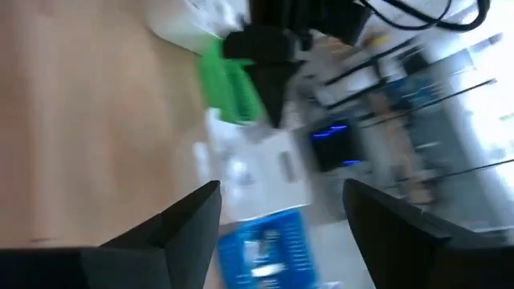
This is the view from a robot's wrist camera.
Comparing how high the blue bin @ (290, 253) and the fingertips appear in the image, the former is lower.
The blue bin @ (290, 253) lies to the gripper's right.
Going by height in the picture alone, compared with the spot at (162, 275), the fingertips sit higher.
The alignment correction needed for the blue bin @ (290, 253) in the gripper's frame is 3.3 cm right and 25.4 cm down.
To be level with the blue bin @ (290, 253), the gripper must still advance 23.3 cm.
